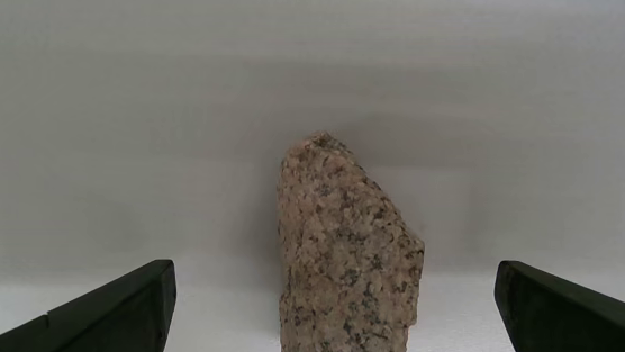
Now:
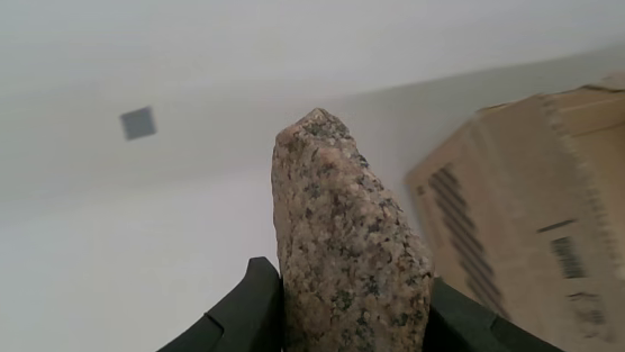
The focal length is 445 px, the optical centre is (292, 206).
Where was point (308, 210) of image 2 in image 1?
moved
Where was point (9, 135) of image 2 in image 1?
out of view
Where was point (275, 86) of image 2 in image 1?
out of view
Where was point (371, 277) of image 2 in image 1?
moved
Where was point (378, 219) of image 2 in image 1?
moved
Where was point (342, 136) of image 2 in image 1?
moved
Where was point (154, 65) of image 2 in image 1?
out of view
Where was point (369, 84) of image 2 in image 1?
out of view
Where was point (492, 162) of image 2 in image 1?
out of view
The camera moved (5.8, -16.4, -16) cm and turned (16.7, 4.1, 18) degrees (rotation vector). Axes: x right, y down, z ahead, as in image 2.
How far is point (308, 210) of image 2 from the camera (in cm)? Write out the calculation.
Match in image 1: it moved, so can't triangulate
Estimated depth: about 9.0 cm
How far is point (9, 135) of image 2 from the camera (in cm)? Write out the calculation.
Match in image 1: out of view, so can't triangulate
Estimated depth: about 32.6 cm
